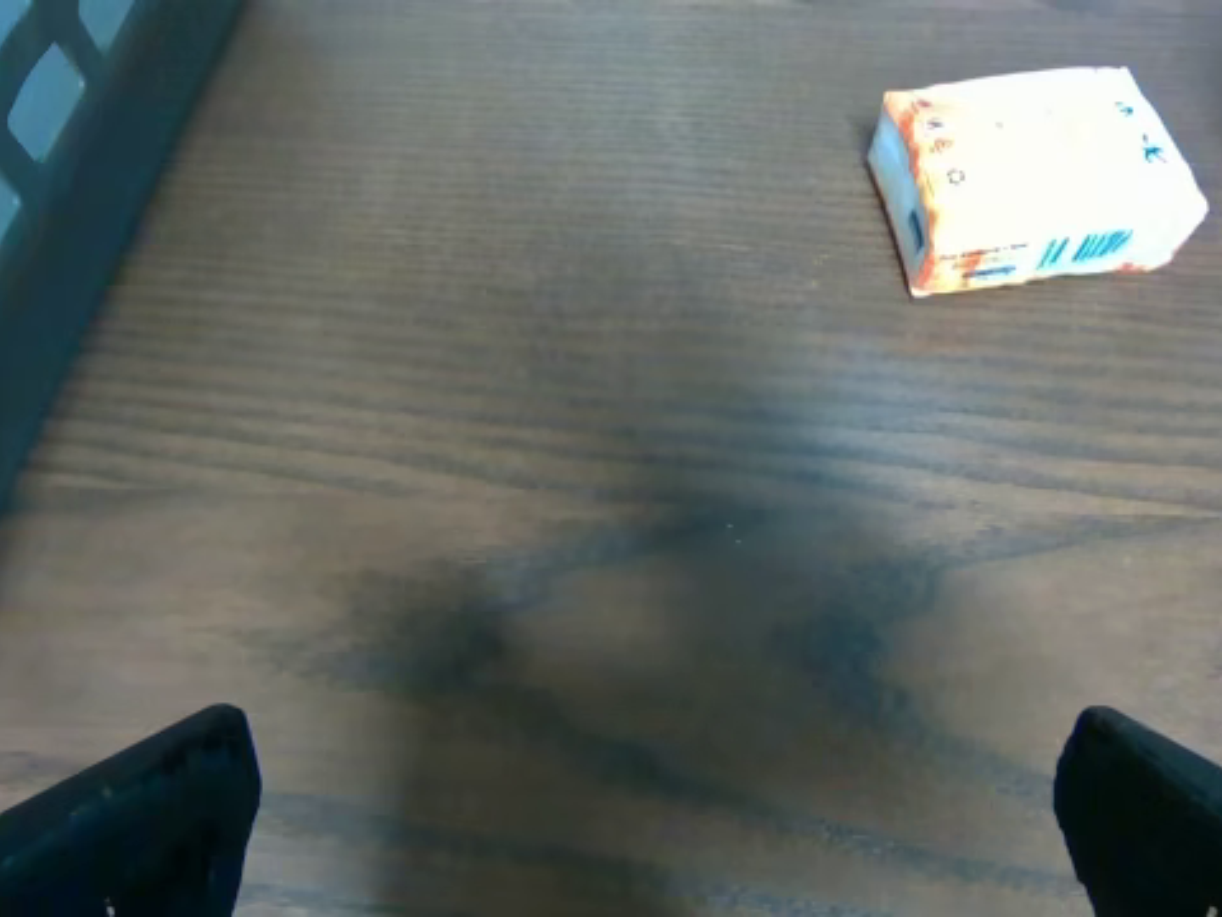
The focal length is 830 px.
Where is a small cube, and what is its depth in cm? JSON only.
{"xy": [1037, 182], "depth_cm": 20.8}
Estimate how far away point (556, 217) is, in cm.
23.8
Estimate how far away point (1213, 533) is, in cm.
19.9
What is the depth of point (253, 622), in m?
0.191
